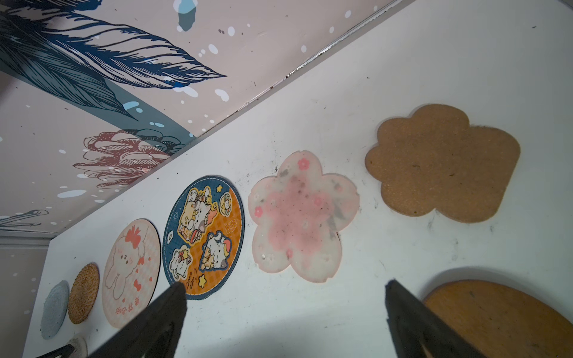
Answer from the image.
gripper tip distance to the pink flower-shaped coaster at pixel (303, 204) = 17.0 centimeters
